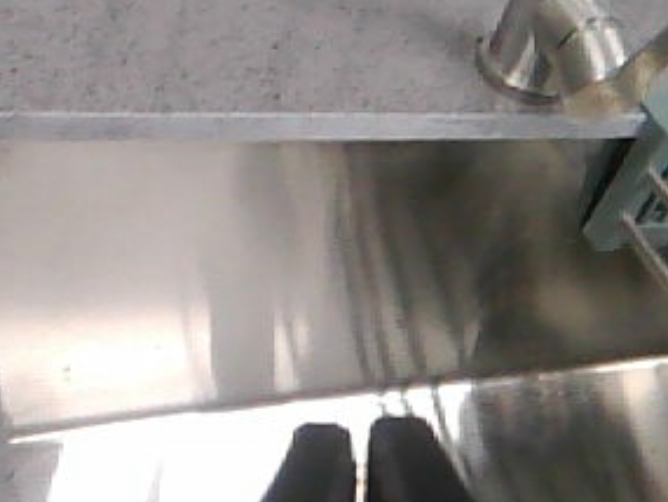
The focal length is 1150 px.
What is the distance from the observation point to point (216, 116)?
0.510 meters

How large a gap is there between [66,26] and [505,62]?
0.720 feet

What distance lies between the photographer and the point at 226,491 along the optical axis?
62.3 cm

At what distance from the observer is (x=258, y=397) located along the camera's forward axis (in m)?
0.656

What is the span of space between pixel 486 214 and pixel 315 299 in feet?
0.334

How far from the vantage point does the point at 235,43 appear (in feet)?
1.812

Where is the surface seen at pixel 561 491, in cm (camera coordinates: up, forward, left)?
(-14.3, 69.2, -13.6)

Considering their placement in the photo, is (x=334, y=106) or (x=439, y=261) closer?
(x=334, y=106)

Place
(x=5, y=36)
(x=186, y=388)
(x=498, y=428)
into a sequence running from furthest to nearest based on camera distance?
1. (x=498, y=428)
2. (x=186, y=388)
3. (x=5, y=36)

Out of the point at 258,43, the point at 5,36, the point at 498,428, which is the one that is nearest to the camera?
the point at 5,36

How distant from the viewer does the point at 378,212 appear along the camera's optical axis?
0.580 m

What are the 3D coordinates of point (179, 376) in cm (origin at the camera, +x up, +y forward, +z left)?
(-6.6, 61.6, 8.2)

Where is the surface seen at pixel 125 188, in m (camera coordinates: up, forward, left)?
(0.028, 0.510, 0.092)

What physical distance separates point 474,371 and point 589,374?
3.38 inches

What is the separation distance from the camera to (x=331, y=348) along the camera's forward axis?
649 mm

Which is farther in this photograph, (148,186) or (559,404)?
(559,404)

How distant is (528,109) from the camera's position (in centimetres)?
58.5

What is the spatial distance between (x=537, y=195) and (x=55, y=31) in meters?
0.264

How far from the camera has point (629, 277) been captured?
2.255 ft

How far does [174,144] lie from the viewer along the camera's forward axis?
1.655 feet

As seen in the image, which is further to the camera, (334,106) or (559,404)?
(559,404)

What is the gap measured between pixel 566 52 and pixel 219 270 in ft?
0.656

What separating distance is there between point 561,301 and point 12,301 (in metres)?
0.325
